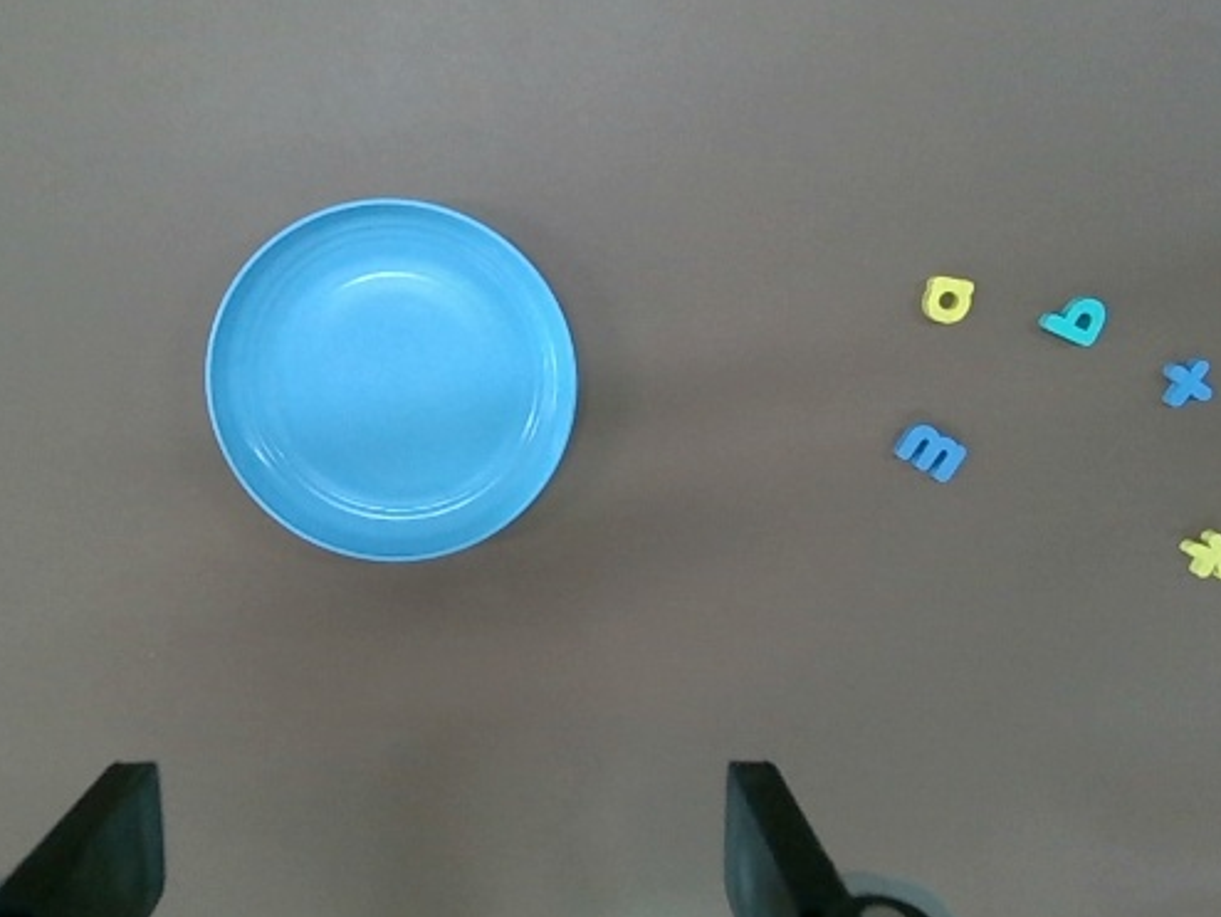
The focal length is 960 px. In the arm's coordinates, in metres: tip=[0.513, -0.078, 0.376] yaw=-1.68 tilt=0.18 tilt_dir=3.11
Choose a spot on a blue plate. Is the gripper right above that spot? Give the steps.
Blue plate: at (391, 359)
Going straight down, the gripper lands at: (476, 355)
Offset right in the image ≈ -0.047 m
Offset up in the image ≈ -0.001 m
Image right, in the arm's axes = (cos(yaw), sin(yaw)) = (cos(-1.68), sin(-1.68)) = (-0.109, -0.994)
Image up, in the arm's axes = (-sin(yaw), cos(yaw)) = (0.994, -0.109)
Move = offset right × image right + offset up × image up = -0.047 × (-0.109, -0.994) + (-0.001) × (0.994, -0.109) = (0.004, 0.047) m
Goal = tip + move = (0.513, -0.078) + (0.004, 0.047) = (0.517, -0.031) m
Length of the move = √(0.004² + 0.047²) = 0.047 m
Lined up (within 0.02 m)? 0.047 ≥ 0.02, so no
